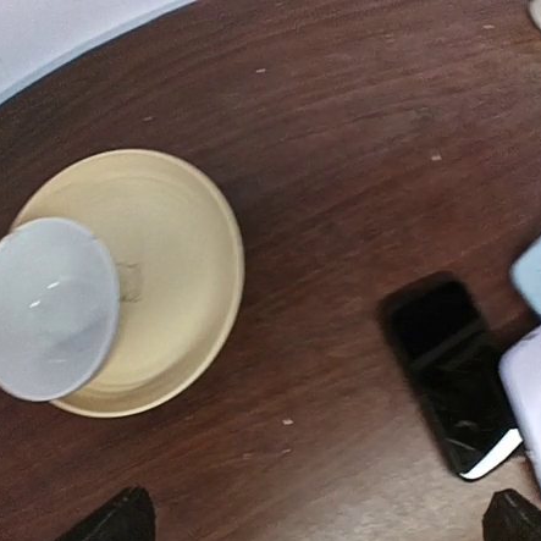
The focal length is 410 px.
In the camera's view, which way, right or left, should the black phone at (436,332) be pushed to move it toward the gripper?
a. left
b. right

a.

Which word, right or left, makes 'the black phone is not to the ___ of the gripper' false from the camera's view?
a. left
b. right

b.

